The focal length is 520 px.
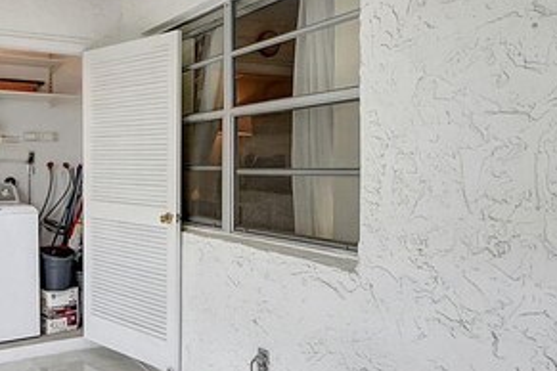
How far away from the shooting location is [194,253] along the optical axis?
2823 millimetres

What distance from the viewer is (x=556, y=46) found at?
1.46 m

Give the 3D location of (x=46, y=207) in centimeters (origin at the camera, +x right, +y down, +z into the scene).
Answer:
(-192, 19, 402)

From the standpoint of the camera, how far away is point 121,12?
11.3 feet

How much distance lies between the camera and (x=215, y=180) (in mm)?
2869

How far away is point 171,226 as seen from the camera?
9.43 feet

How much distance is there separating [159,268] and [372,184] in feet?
4.90

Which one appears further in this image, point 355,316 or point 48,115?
point 48,115

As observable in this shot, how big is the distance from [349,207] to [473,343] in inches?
25.2

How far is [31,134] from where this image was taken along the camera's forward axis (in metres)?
3.86

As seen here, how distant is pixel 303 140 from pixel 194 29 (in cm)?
114

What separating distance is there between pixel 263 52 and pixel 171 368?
179 cm

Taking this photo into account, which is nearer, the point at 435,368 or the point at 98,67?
the point at 435,368

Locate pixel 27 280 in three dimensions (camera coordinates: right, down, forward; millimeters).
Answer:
(-1694, 650, 3290)

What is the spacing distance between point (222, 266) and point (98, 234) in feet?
3.46

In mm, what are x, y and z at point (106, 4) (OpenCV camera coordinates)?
(-1198, -1265, 3358)

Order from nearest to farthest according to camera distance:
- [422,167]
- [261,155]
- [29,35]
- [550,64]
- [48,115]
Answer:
1. [550,64]
2. [422,167]
3. [261,155]
4. [29,35]
5. [48,115]

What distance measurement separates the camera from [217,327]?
271 centimetres

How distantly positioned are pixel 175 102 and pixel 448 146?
61.4 inches

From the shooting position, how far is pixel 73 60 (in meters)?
4.02

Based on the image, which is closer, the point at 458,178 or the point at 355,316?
the point at 458,178

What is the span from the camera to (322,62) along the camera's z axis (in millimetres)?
2213

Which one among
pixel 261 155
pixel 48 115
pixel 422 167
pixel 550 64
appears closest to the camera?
pixel 550 64
